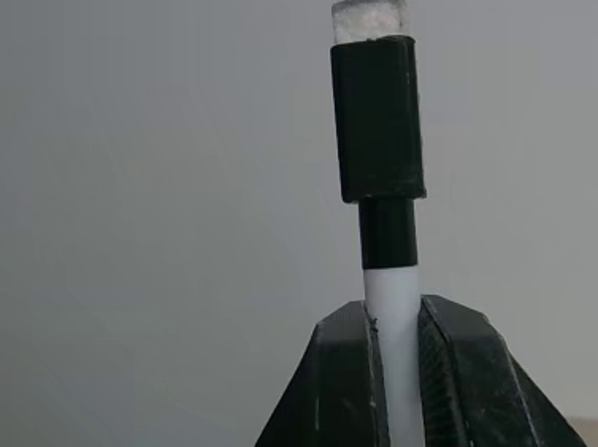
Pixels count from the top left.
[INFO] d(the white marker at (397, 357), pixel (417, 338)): 0.4 cm
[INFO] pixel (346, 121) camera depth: 9.6 cm
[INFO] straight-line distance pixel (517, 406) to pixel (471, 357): 0.9 cm
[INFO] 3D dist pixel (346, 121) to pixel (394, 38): 1.4 cm
